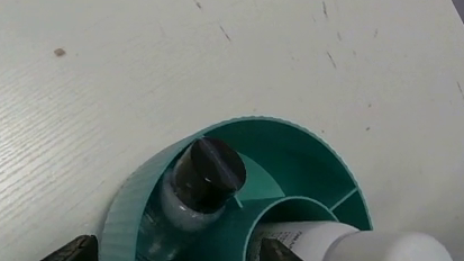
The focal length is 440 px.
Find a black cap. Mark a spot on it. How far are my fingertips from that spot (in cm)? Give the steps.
Where the fingertips would meet: at (176, 246), depth ≈ 14.9 cm
Black cap: at (209, 172), depth ≈ 19.2 cm
Ahead = object depth − fingertip depth = 19.2 − 14.9 = 4.3 cm
Right of the fingertips ≈ 1.3 cm
Down from the fingertips ≈ -2.7 cm
Straight-line distance = √(ahead² + right² + down²) = √(4.3² + 1.3² + (-2.7)²) = 5.2 cm
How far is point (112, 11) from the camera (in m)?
0.302
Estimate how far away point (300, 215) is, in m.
0.219
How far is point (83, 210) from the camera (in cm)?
28.4
